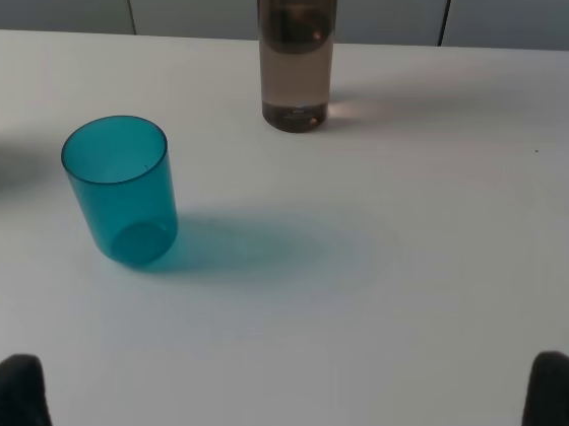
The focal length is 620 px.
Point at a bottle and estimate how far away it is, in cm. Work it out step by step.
Position in the image: (296, 53)
Edges: (260, 51), (331, 51)
Size in pixels = 331 - 260 = 71 px
Real size ≈ 6.0 cm
Distance = focal length * real size / size in pixels = 620 * 6.0 / 71 = 52.4 cm
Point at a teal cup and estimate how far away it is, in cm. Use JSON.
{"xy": [122, 190], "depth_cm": 39.6}
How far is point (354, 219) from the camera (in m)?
0.501
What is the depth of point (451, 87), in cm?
62.3
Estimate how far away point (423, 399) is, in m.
0.399
